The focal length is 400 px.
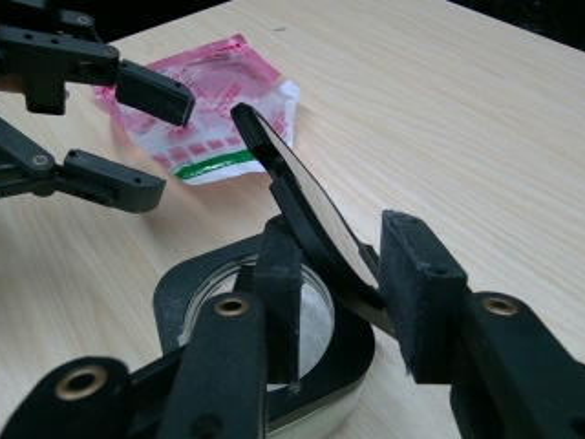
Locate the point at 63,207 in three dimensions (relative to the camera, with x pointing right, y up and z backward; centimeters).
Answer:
(-17.3, 0.9, -30.5)

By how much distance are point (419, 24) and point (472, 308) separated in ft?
1.612

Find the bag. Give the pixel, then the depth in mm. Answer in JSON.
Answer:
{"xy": [211, 101], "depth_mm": 336}

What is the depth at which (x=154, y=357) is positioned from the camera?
0.747ft

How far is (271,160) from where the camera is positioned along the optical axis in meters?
0.101

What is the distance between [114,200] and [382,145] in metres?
0.229

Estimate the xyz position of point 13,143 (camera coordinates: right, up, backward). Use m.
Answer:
(-0.109, 0.030, -0.158)

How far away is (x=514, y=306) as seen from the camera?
0.068 metres

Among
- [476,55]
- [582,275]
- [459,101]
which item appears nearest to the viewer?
[582,275]

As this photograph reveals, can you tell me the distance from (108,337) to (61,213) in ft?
0.385

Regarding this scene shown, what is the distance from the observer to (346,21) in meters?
0.484

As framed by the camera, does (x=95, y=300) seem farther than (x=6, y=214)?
No

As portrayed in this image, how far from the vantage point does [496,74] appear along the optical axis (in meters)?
0.400

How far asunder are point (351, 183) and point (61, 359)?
0.729ft

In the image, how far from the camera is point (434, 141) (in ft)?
1.101

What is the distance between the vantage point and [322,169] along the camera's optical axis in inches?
12.54

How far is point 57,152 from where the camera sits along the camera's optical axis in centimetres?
34.6

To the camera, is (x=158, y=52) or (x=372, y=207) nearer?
(x=372, y=207)
